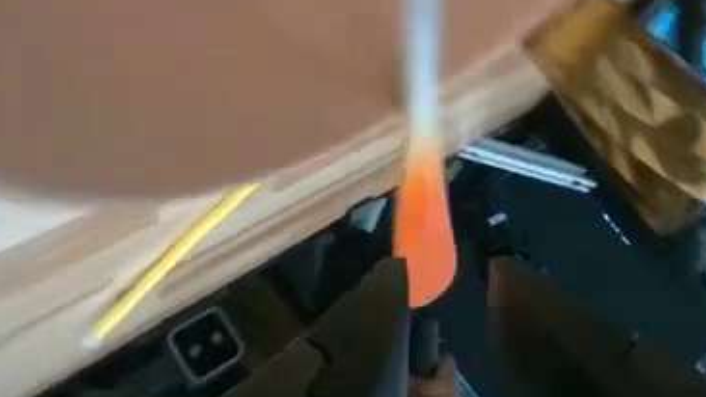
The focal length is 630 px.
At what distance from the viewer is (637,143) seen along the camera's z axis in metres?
0.383

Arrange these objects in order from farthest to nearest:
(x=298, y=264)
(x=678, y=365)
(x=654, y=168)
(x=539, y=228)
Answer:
(x=539, y=228) → (x=298, y=264) → (x=654, y=168) → (x=678, y=365)

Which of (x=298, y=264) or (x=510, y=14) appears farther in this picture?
(x=298, y=264)

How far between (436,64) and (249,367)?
382 millimetres

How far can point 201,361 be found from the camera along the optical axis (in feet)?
1.525

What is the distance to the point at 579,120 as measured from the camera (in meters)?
0.415

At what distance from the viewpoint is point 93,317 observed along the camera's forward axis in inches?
14.61

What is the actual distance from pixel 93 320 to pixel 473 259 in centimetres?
59.7

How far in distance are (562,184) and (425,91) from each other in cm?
57.0

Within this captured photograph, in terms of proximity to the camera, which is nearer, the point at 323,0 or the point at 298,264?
the point at 323,0

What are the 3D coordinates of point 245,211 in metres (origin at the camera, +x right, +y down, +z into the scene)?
(-0.063, 0.007, 0.377)

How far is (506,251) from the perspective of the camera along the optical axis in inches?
34.14

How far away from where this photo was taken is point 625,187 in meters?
0.402

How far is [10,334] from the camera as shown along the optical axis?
317mm

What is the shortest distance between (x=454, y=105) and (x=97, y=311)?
0.903ft

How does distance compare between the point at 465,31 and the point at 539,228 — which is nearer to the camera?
the point at 465,31

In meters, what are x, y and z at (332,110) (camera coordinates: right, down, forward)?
(-0.004, -0.017, 0.124)

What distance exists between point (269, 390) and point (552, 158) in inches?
25.00

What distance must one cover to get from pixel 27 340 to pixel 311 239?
9.78 inches

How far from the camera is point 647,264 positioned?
2.100ft

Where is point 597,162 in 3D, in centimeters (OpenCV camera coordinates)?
(26.0, -3.8, 64.6)

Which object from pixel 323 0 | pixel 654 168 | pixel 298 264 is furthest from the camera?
pixel 298 264

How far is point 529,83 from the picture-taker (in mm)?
563
